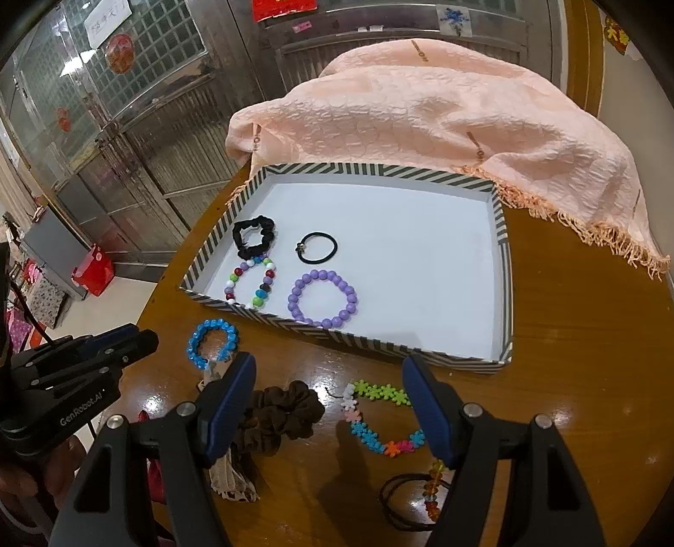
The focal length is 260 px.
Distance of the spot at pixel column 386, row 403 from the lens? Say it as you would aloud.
Nineteen centimetres.
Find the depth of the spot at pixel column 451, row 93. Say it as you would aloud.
Thirty-two centimetres.
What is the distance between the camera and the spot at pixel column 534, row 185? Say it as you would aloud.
Twenty-nine centimetres.
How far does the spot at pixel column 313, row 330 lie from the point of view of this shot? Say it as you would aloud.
Twenty-one centimetres.
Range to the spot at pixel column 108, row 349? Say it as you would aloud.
Twelve centimetres.
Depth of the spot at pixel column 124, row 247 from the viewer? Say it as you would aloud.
One hundred sixty-four centimetres.
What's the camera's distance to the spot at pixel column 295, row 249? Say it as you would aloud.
Thirty centimetres.
